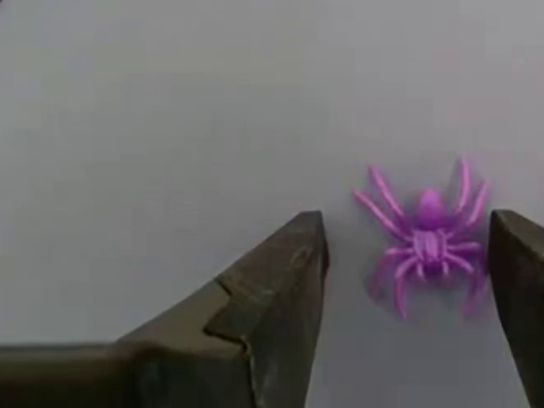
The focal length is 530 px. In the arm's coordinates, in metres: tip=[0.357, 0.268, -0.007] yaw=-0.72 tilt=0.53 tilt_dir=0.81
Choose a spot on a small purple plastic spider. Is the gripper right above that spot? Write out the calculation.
Small purple plastic spider: pixel (427, 237)
Where the gripper would land: (402, 244)
Offset right in the image ≈ 0.004 m
Offset up in the image ≈ 0.001 m
Image right, in the arm's axes = (cos(yaw), sin(yaw)) = (cos(-0.72), sin(-0.72)) = (0.752, -0.659)
Image up, in the arm's axes = (-sin(yaw), cos(yaw)) = (0.659, 0.752)
Move = offset right × image right + offset up × image up = 0.004 × (0.752, -0.659) + 0.001 × (0.659, 0.752) = (0.004, -0.002) m
Goal = tip + move = (0.357, 0.268) + (0.004, -0.002) = (0.361, 0.266) m
Length of the move = √(0.004² + (-0.002)²) = 0.004 m
Lined up (within 0.02 m)? 0.004 < 0.02, so yes
